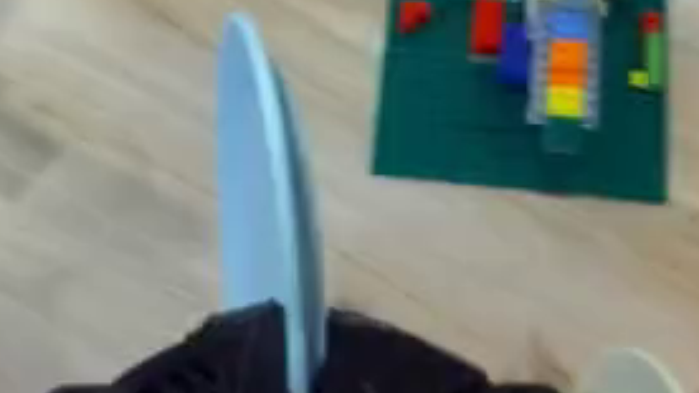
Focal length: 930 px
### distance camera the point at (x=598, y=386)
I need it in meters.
0.419 meters

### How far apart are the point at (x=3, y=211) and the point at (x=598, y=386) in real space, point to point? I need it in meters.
0.318 meters

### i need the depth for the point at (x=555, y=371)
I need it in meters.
0.470 meters

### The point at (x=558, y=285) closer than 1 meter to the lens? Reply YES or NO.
YES

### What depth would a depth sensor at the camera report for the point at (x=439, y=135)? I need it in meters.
0.518 meters

